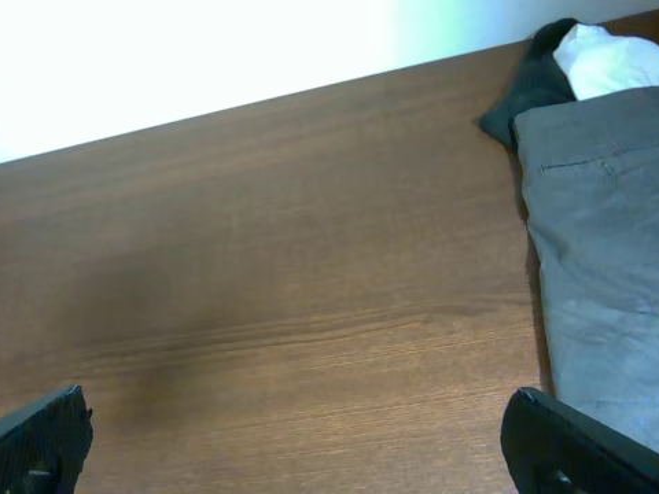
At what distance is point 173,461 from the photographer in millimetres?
388

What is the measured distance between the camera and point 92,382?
17.48 inches

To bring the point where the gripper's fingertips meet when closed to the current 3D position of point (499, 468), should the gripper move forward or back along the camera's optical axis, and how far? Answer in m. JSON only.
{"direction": "forward", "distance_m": 0.262}

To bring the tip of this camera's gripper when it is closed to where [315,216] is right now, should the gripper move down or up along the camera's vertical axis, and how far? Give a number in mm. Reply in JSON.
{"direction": "up", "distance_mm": 72}

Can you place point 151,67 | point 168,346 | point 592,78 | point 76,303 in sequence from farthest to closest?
point 151,67, point 592,78, point 76,303, point 168,346

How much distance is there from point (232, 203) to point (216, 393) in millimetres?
248

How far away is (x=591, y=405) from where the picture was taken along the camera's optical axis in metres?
0.358

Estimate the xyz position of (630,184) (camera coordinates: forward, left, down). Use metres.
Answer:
(0.463, -0.298, -0.062)

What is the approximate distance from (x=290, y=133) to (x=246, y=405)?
38.6 centimetres

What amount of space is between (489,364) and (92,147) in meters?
0.651

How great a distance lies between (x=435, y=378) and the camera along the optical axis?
405mm

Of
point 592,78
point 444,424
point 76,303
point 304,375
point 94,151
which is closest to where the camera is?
point 444,424

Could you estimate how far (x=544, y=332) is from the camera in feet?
1.370

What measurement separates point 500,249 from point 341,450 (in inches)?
10.17

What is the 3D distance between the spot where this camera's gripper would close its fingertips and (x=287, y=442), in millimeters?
324

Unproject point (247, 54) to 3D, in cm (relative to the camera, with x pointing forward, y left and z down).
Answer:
(63.2, 11.8, -27.8)

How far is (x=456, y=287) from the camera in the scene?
45.7cm

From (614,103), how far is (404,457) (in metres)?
0.458

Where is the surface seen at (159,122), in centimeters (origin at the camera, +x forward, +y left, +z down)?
(69.5, 27.3, -20.0)

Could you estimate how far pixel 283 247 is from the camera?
0.516m

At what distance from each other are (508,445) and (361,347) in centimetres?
33.9

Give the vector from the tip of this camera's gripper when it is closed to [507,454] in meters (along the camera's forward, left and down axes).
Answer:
(0.002, -0.045, 0.010)

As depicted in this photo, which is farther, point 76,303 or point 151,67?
point 151,67

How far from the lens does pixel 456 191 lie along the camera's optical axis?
20.92 inches

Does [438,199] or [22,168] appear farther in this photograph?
[22,168]

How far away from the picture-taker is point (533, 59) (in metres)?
0.636
